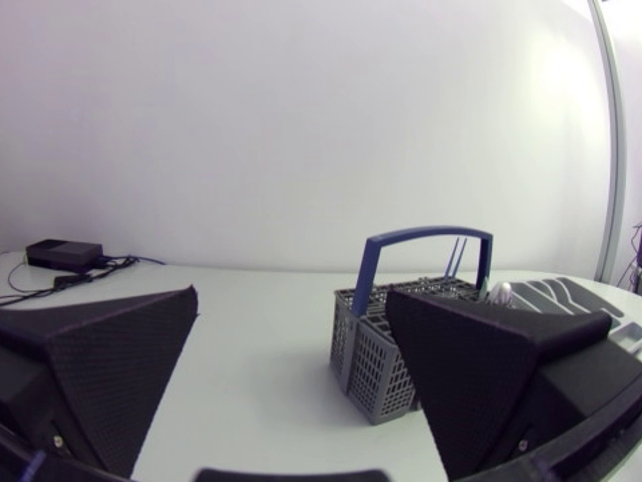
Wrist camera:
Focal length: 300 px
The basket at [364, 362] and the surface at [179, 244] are 64.8 cm apart.
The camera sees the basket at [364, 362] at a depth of 31.7 cm.
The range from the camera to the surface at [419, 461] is 24.6 cm.
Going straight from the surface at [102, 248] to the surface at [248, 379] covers 64.3 cm.
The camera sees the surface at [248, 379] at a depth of 37.3 cm.
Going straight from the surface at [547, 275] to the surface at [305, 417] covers 96.8 cm.
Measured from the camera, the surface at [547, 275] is 84.0 cm away.
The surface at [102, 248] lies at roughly 70.6 cm from the camera.
